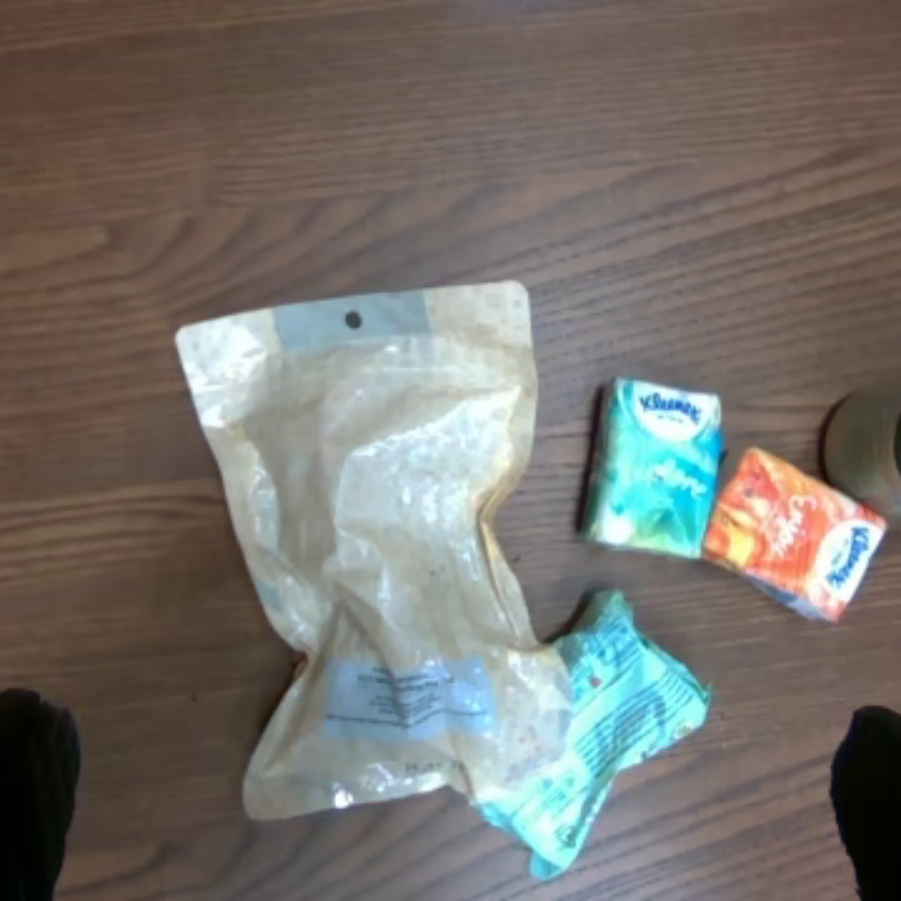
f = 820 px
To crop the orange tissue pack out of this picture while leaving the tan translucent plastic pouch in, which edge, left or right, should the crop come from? Right
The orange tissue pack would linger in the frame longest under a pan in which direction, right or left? Right
